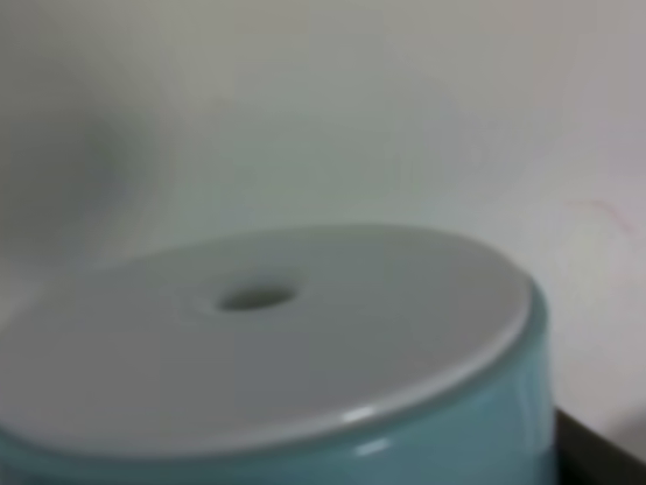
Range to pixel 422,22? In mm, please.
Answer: 199 millimeters.
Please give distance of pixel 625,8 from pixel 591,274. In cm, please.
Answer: 8.0 centimeters.
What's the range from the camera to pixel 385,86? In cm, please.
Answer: 20.4 centimeters.
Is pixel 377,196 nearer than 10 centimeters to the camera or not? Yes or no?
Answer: No.
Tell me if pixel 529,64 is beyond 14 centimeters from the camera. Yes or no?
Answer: Yes.
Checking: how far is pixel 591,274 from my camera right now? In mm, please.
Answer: 226 millimeters.
